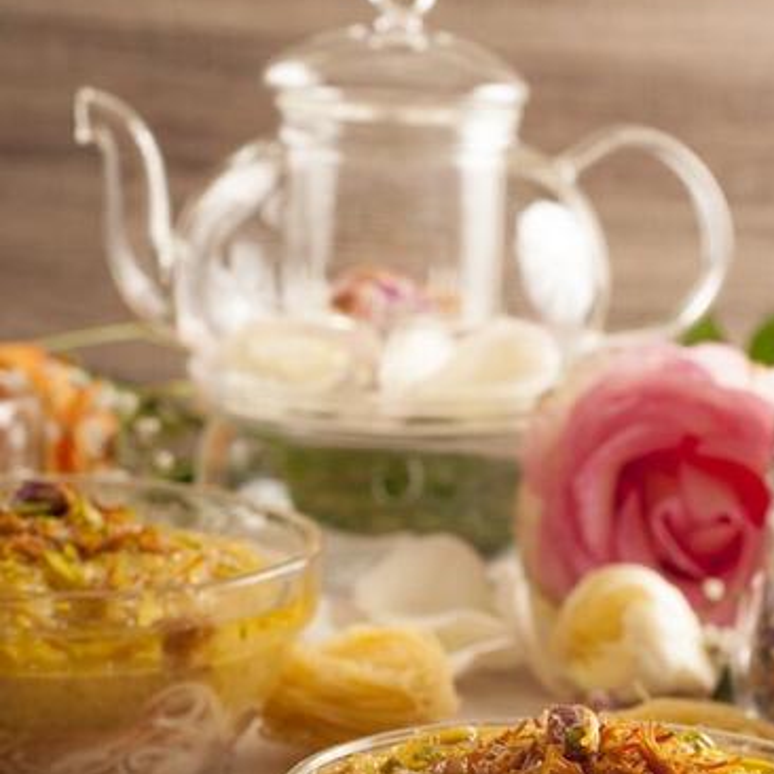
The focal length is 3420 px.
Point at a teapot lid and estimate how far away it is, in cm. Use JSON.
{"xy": [396, 51], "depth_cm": 109.3}
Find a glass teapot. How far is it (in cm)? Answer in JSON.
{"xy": [381, 208], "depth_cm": 107.2}
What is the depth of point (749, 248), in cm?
150.3
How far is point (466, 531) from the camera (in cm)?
105.5
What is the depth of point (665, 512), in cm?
96.5
